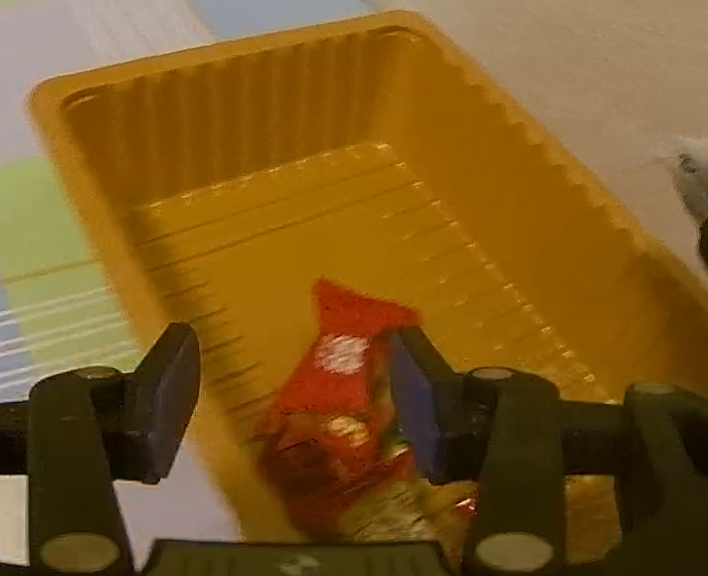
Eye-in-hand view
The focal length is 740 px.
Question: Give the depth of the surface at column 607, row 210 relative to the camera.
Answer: The surface at column 607, row 210 sits 12.3 in from the camera.

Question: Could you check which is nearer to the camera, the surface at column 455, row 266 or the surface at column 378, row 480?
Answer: Looking at the surface at column 455, row 266 and the surface at column 378, row 480, what sits nearer the lens is the surface at column 378, row 480.

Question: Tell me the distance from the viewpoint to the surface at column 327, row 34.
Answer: The surface at column 327, row 34 has a depth from the camera of 13.6 in.

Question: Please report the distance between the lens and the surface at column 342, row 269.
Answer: The camera is separated from the surface at column 342, row 269 by 13.5 in.

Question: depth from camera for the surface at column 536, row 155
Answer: The surface at column 536, row 155 sits 13.1 in from the camera.

